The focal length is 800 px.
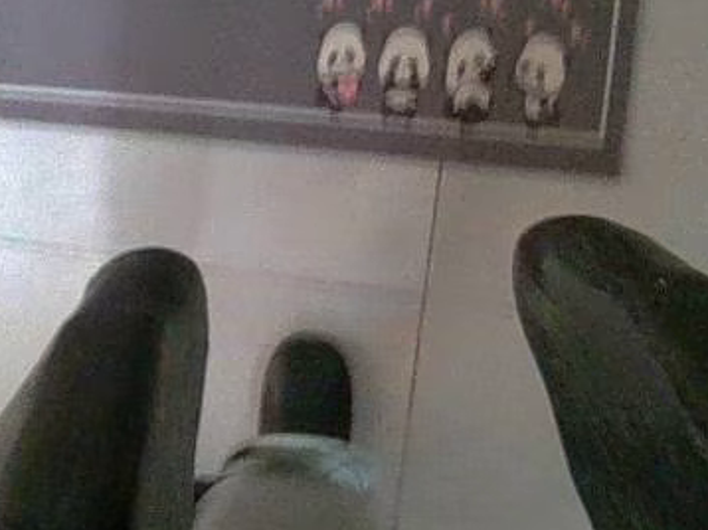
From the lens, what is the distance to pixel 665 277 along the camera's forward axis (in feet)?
0.26

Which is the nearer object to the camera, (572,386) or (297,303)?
(572,386)

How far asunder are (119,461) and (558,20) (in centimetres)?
60.0

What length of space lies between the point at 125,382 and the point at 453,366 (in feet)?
1.86

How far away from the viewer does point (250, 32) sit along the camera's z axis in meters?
0.62

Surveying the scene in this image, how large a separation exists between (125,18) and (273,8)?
0.406ft

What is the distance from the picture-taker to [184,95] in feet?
2.05

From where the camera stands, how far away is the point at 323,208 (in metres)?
0.62

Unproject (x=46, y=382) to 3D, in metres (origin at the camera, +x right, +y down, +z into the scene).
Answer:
(-0.026, 0.010, 0.065)

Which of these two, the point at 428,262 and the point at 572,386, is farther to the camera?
the point at 428,262

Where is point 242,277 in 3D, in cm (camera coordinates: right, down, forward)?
(-9.0, 1.0, 62.9)

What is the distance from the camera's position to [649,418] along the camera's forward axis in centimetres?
7.3

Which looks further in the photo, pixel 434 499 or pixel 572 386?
pixel 434 499

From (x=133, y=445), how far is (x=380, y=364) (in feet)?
1.86

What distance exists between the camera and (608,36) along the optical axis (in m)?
0.60

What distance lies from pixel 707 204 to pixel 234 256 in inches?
13.97

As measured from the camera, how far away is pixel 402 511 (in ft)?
2.06

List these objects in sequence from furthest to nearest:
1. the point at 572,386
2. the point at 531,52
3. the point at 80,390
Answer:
the point at 531,52 > the point at 572,386 > the point at 80,390

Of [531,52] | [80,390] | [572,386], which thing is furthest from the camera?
[531,52]

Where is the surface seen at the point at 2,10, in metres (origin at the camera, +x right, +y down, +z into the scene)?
(-0.296, -0.215, 0.634)

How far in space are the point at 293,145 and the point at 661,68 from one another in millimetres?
277

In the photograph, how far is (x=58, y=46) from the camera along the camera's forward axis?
632mm

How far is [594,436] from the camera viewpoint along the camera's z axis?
86 mm
